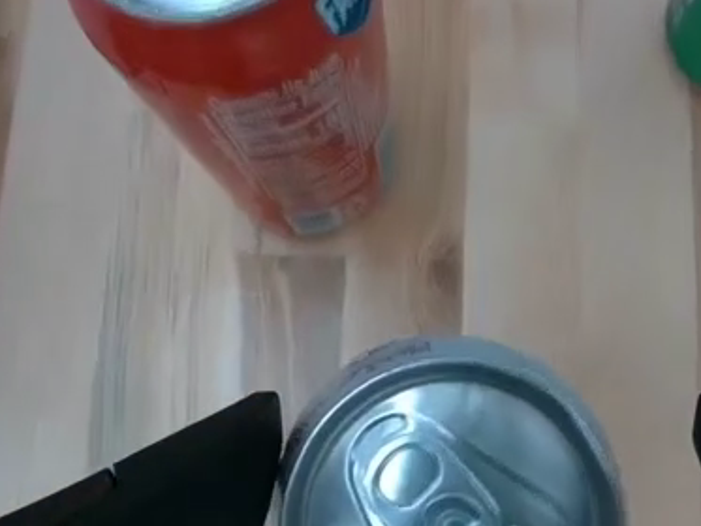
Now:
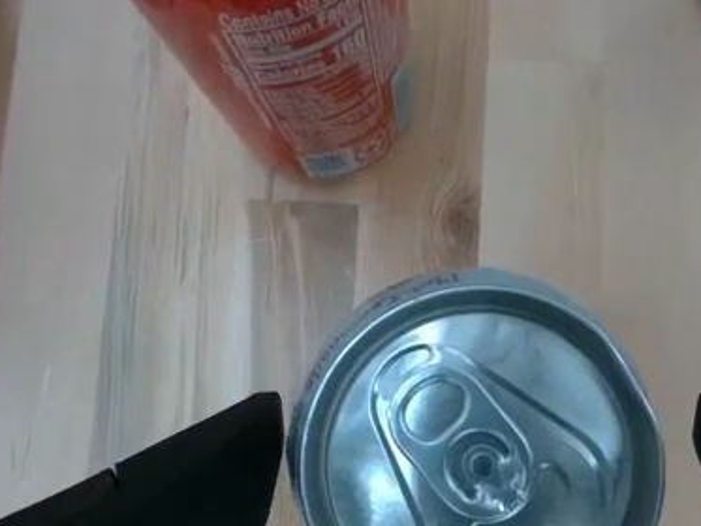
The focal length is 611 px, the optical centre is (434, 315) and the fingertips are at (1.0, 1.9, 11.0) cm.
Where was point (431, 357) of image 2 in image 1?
[405, 426]
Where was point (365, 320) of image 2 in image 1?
[346, 387]
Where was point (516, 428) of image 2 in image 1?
[487, 493]
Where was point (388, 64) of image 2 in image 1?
[370, 131]
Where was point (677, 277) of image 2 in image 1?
[655, 324]
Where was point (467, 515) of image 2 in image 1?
out of view
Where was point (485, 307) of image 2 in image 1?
[459, 376]
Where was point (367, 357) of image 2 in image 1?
[346, 423]
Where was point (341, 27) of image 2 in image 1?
[324, 103]
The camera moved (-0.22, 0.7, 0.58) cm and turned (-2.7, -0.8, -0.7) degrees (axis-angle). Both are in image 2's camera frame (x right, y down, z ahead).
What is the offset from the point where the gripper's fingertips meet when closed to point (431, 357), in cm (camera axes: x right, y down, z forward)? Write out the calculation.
Match in image 1: (405, 426)
Lens distortion: small
With the camera's turn undone = (405, 426) rotated by (2.7, 0.8, 0.7) degrees = (413, 396)
Parallax in y = 396 - 357 = 39 px
Pixels from centre = 396 - 315 = 81 px
Depth = (focal length * move down - pixels from centre * move ahead) / parallax = (611 * 0.7 - 81 * 0.58) / 39 = (427.7 - 46.98) / 39 = 380.72 / 39 = 9.8 cm
Right of the camera = (x - centre x) * depth / focal length = (431 - 434) * 9.8 / 611 = 0.0 cm
Down from the camera = (y - centre y) * depth / focal length = (357 - 315) * 9.8 / 611 = 0.7 cm
Offset = (right, down, depth) - fingertips = (0.0, 0.7, 9.8) - (1.0, 1.9, 11.0) = (-1.0, -1.2, -1.2) cm
Between the fingers? maybe
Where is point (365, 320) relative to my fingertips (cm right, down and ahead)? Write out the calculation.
Match in image 1: (346, 387)
Lens distortion: small
With the camera's turn undone = (346, 387) rotated by (2.7, 0.8, 0.7) degrees = (354, 357)
Parallax in y = 357 - 320 = 37 px
Pixels from centre = 357 - 315 = 42 px
Depth = (focal length * move down - pixels from centre * move ahead) / parallax = (611 * 0.7 - 42 * 0.58) / 37 = (427.7 - 24.36) / 37 = 403.34 / 37 = 10.9 cm
Right of the camera = (x - centre x) * depth / focal length = (365 - 434) * 10.9 / 611 = -1.2 cm
Down from the camera = (y - centre y) * depth / focal length = (320 - 315) * 10.9 / 611 = 0.1 cm
Offset = (right, down, depth) - fingertips = (-1.2, 0.1, 10.9) - (1.0, 1.9, 11.0) = (-2.2, -1.8, -0.1) cm
Between the fingers? maybe
